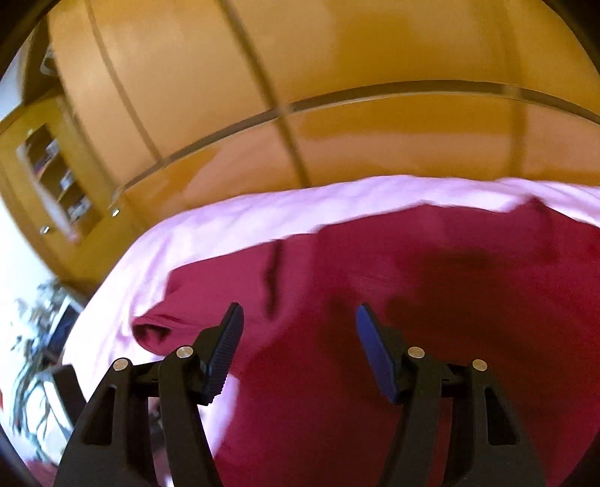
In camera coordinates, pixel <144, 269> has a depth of 39.6 cm.
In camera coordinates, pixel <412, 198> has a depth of 26.1 cm.
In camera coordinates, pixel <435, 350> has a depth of 13.7 cm.
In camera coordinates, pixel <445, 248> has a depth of 18.7 cm.
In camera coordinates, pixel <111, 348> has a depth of 26.4 cm.
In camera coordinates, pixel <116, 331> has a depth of 29.3 cm.
